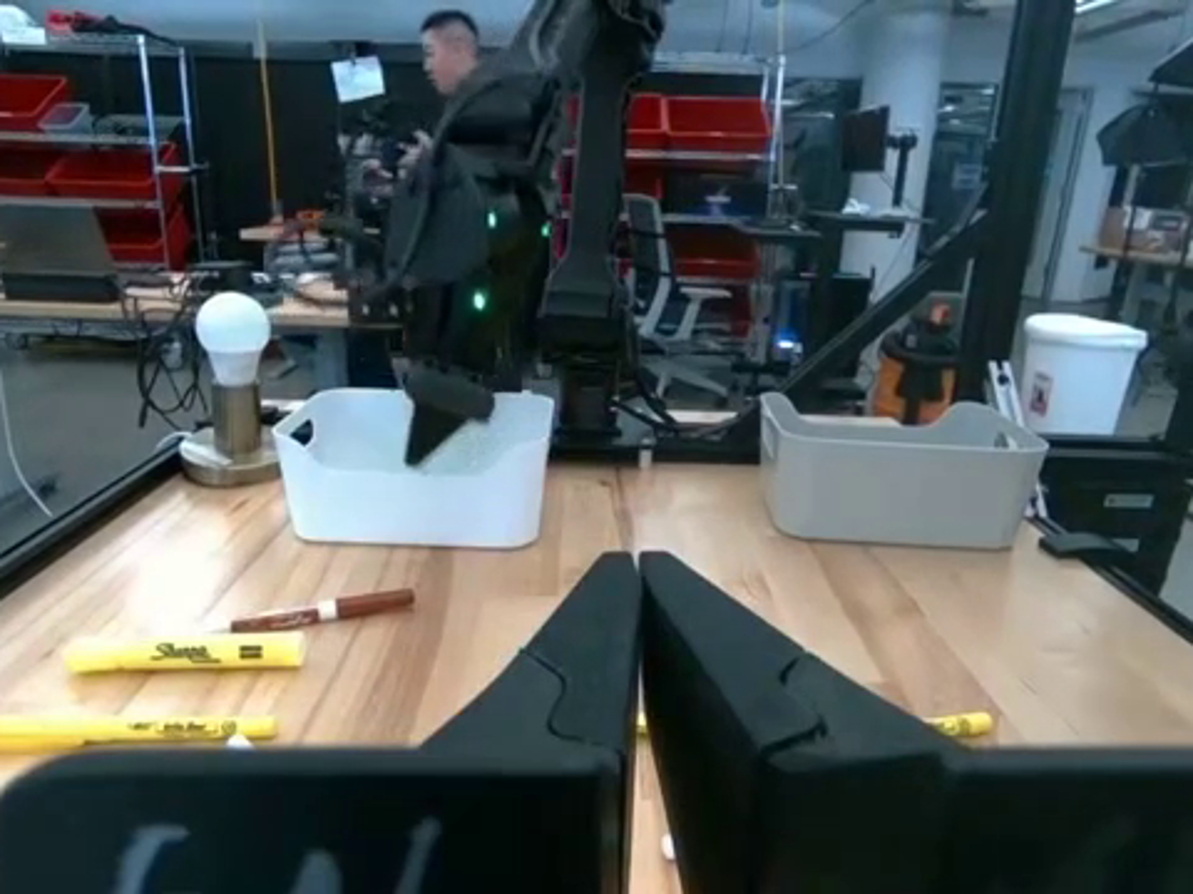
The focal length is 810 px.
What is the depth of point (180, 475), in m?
0.703
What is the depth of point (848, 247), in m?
3.714
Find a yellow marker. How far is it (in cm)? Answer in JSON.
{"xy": [232, 649], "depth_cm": 43.2}
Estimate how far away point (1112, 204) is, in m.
4.269
